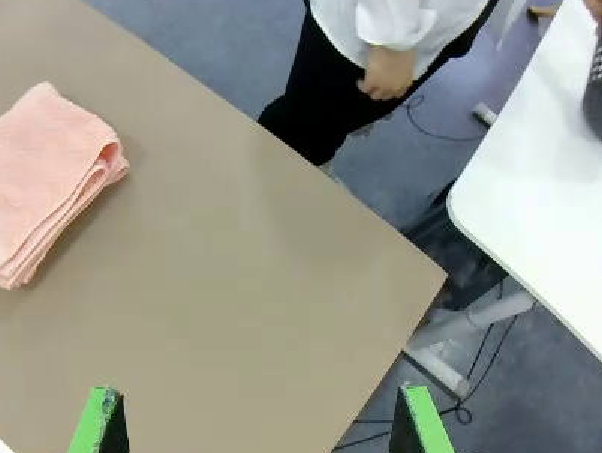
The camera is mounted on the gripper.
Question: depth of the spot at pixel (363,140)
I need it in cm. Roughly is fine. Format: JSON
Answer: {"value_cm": 195}

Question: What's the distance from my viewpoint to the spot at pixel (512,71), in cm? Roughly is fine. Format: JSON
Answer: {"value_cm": 227}

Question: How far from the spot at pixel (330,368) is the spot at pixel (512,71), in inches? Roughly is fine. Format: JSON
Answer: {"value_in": 79}

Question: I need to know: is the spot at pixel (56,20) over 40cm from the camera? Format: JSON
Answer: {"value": true}

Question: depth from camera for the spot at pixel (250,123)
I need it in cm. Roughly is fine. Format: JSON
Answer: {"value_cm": 84}

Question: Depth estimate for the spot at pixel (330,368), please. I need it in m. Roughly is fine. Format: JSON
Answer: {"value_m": 0.73}

